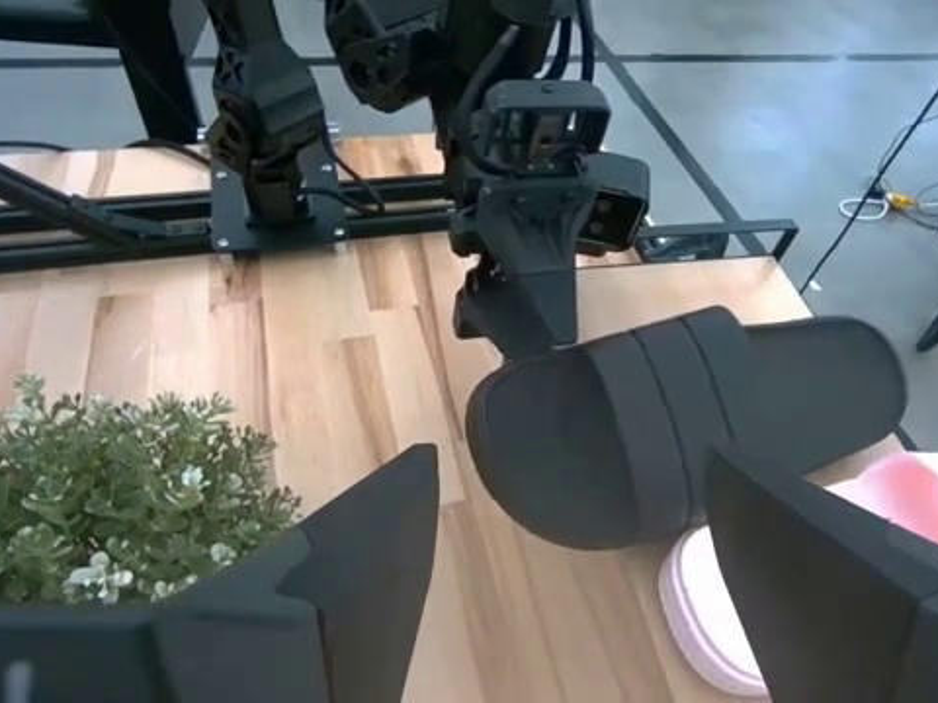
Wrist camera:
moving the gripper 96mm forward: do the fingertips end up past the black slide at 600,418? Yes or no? No
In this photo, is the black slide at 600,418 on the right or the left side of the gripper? Right
